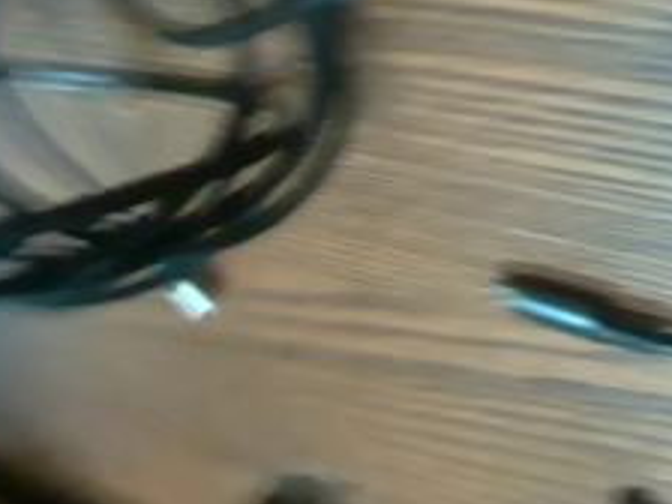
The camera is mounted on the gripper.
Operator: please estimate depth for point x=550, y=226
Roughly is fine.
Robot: 22 cm
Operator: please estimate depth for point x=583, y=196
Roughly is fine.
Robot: 21 cm
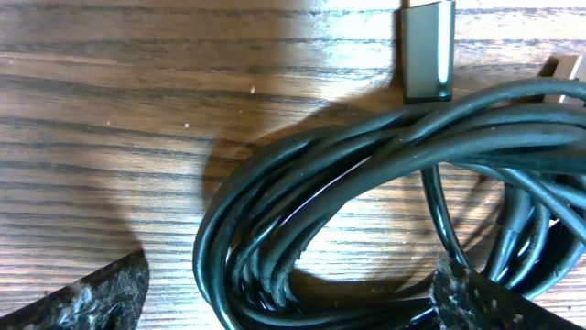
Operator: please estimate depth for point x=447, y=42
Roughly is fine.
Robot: 7 cm
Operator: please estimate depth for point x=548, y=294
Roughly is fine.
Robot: 13 cm
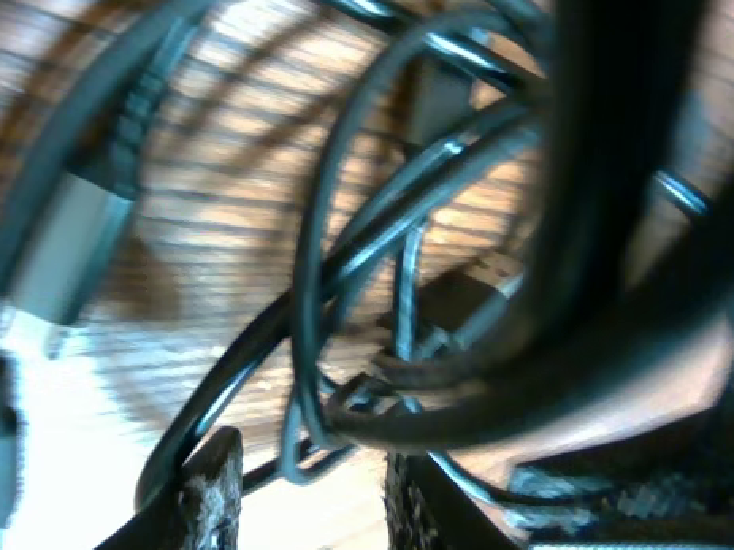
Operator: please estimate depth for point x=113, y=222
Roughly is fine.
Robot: 8 cm
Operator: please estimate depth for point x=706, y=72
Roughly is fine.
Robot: 15 cm
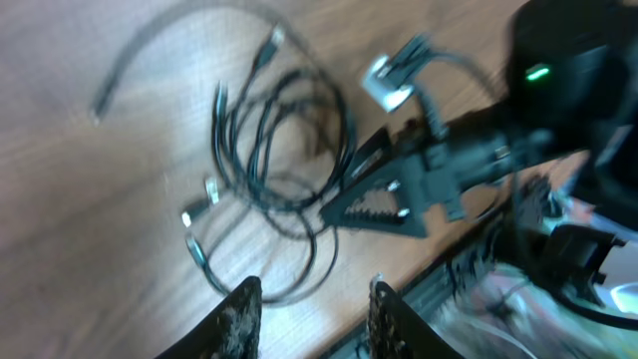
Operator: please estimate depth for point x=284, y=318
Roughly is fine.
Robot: 38 cm
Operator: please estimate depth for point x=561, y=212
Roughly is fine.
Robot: 55 cm
